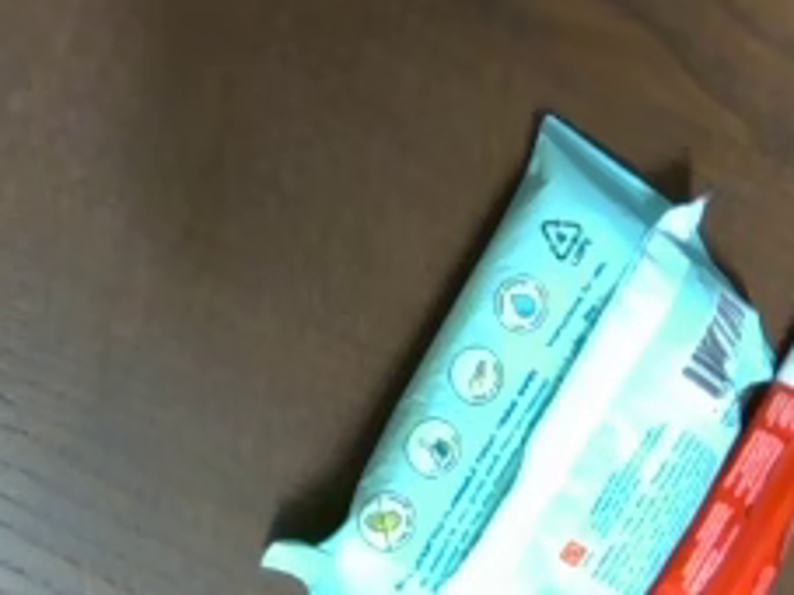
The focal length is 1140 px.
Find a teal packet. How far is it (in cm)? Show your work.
Position in the image: (568, 418)
Endpoints: (425, 363), (684, 530)
Size in pixels = √((684 - 425)² + (530 - 363)²) = 308 px
Real size ≈ 7.2 cm
Depth = focal length × real size / size in pixels = 1140 × 7.2 / 308 = 26.6 cm
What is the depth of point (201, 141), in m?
0.261
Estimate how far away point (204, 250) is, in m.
0.264
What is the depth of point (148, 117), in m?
0.259
